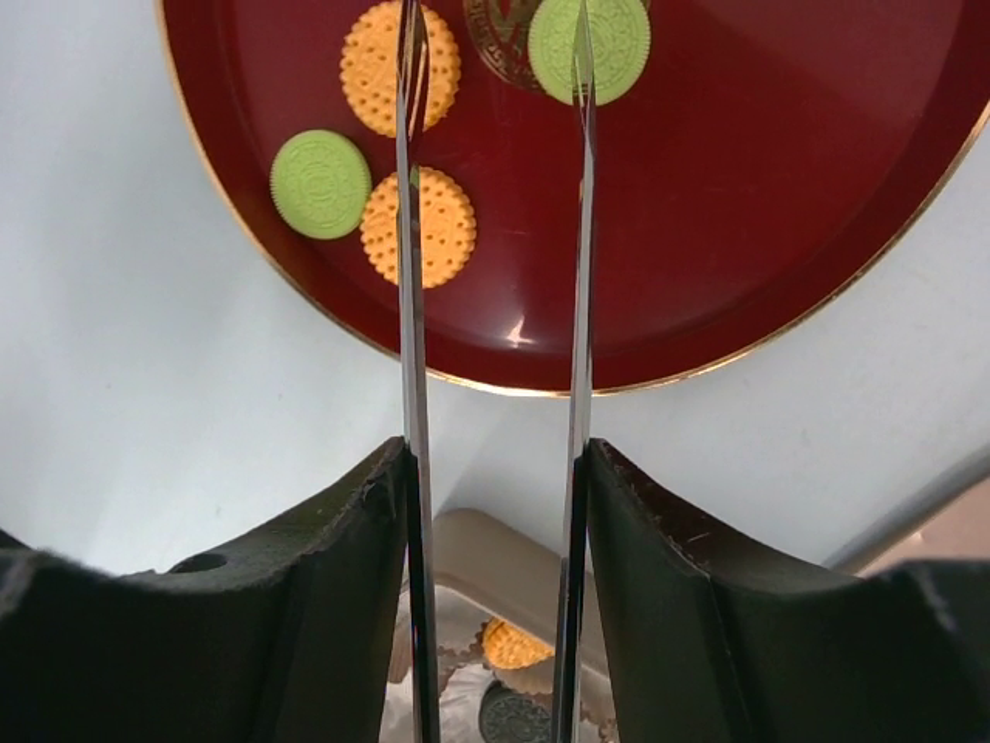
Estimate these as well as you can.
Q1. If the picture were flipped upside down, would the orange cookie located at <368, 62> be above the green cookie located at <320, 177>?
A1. No

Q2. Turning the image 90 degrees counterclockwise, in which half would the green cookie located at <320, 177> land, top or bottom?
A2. Bottom

